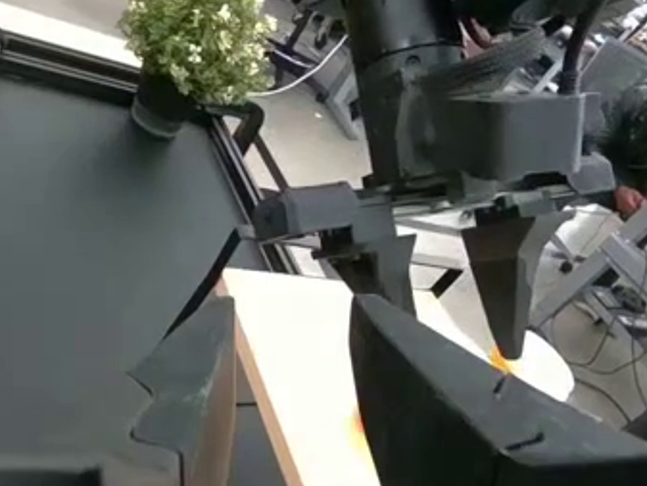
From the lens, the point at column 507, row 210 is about 33.4 centimeters away.
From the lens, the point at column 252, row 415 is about 51.5 centimeters away.
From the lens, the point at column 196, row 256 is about 62.3 centimeters away.
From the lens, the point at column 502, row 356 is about 36.5 centimeters away.
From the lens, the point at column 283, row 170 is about 278.4 centimeters away.
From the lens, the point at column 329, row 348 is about 39.0 centimeters away.
